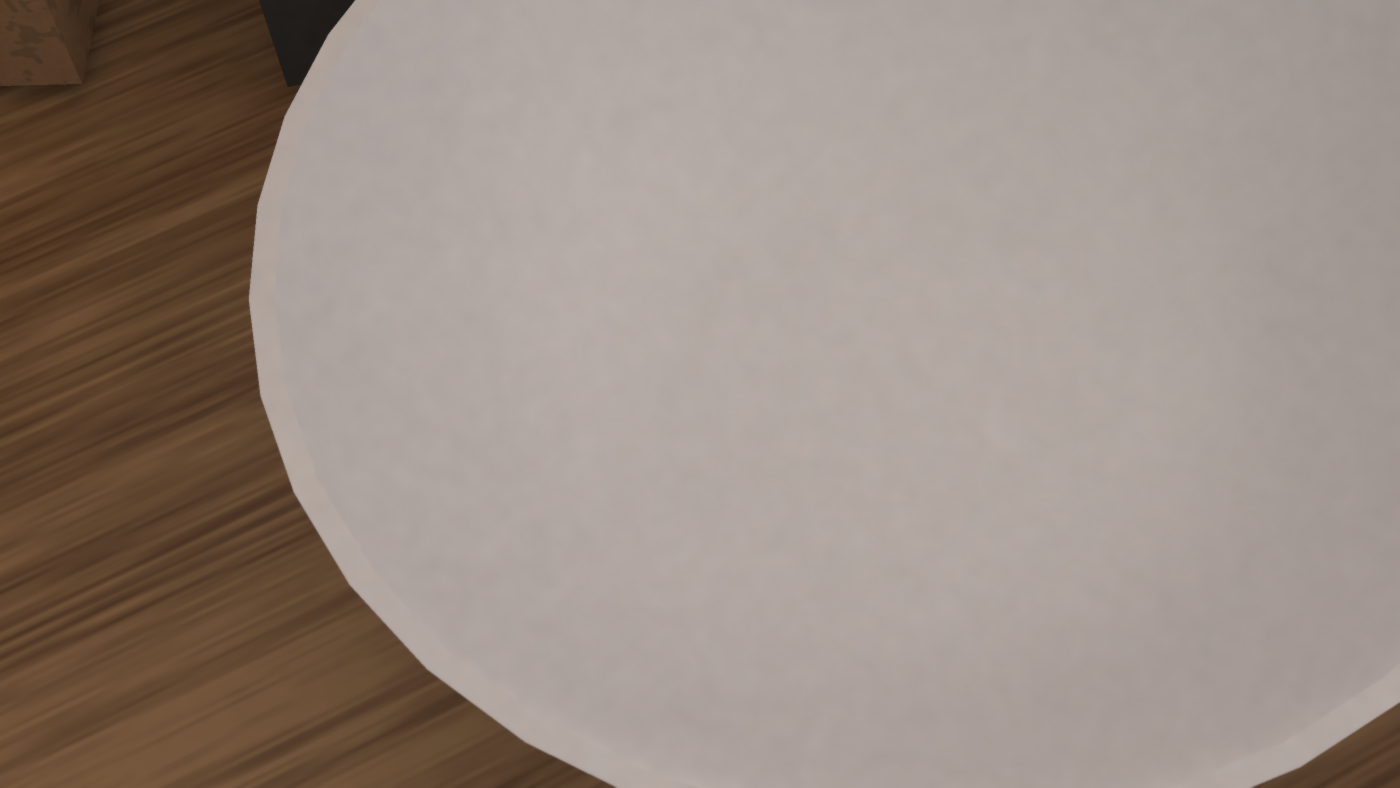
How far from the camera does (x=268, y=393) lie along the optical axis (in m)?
0.255

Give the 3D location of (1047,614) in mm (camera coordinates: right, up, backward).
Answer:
(44, -28, -281)

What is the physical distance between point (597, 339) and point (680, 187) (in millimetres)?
27

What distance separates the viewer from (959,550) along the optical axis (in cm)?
28.7

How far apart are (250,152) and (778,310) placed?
86 millimetres

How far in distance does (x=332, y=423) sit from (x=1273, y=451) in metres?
0.119

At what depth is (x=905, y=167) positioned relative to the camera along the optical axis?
319 mm

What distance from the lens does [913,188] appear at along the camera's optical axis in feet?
1.041

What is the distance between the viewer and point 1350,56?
0.292 metres

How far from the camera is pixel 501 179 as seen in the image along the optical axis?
11.92 inches

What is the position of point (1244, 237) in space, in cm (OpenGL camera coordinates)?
(7.4, 2.1, -30.2)

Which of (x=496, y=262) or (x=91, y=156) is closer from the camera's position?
(x=496, y=262)

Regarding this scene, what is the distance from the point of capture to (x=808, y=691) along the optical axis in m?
0.274

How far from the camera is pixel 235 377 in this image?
312 millimetres

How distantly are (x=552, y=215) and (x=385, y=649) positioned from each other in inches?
2.52

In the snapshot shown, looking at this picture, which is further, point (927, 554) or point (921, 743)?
point (927, 554)

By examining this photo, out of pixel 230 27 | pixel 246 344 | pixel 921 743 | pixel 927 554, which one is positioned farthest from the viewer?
pixel 230 27
